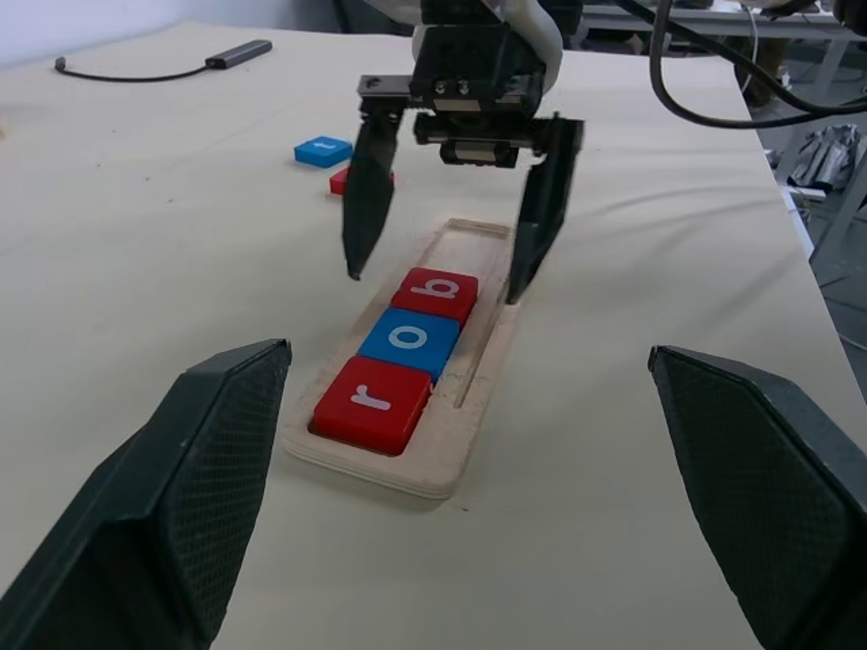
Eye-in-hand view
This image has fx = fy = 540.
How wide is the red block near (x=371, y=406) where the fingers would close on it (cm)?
approx. 3.5 cm
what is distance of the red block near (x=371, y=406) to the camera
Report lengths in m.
approx. 0.187 m
